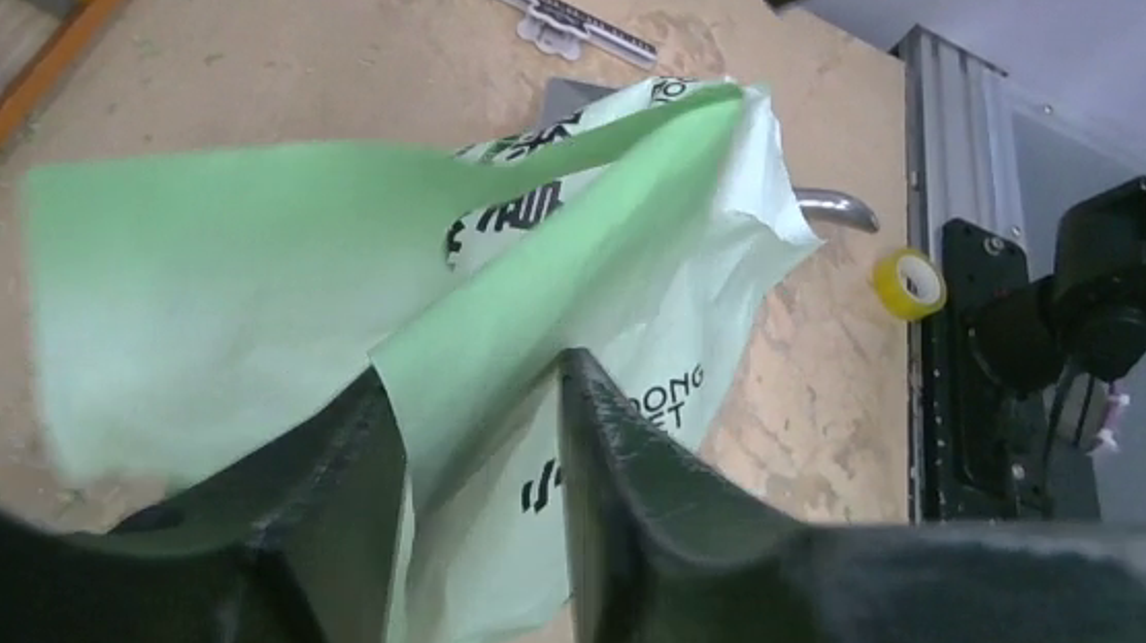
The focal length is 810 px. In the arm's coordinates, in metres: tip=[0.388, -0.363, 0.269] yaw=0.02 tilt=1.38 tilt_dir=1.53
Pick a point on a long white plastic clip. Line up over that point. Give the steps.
Long white plastic clip: pixel (557, 27)
Spot straight below the gripper: (485, 366)
Gap right in the image ≈ 0.106 m
Gap up in the image ≈ 0.333 m
Image right, in the arm's axes = (cos(yaw), sin(yaw)) = (cos(0.02), sin(0.02)) = (1.000, 0.020)
Image up, in the arm's axes = (-sin(yaw), cos(yaw)) = (-0.020, 1.000)
Move = gap right · image right + gap up · image up = 0.106 · (1.000, 0.020) + 0.333 · (-0.020, 1.000) = (0.099, 0.335) m
New position = tip + move = (0.388, -0.363) + (0.099, 0.335) = (0.487, -0.028) m
Distance to move = √(0.099² + 0.335²) = 0.349 m
Lined up before the move (within 0.02 m)? 0.349 ≥ 0.02, so no
